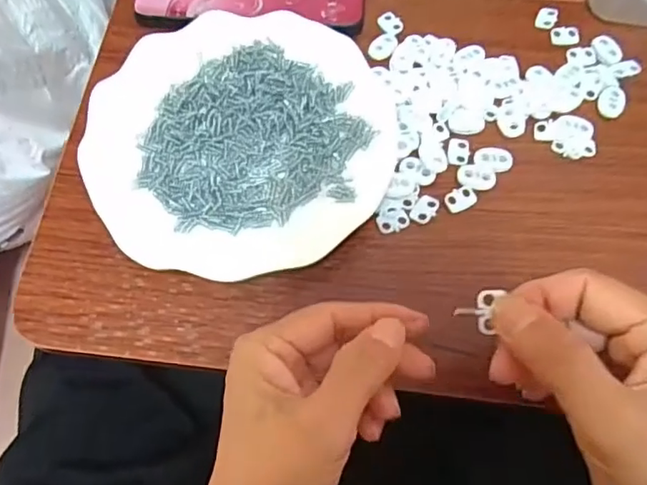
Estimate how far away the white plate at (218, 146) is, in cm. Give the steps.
Endpoints: (76, 150), (397, 150)
Physical size ≈ 20.1 cm
Size in the image = 397 - 76 = 321 px
Focal length ≈ 560 px
Distance from the camera = focal length * physical size / size in the image = 560 * 20.1 / 321 = 35.1 cm
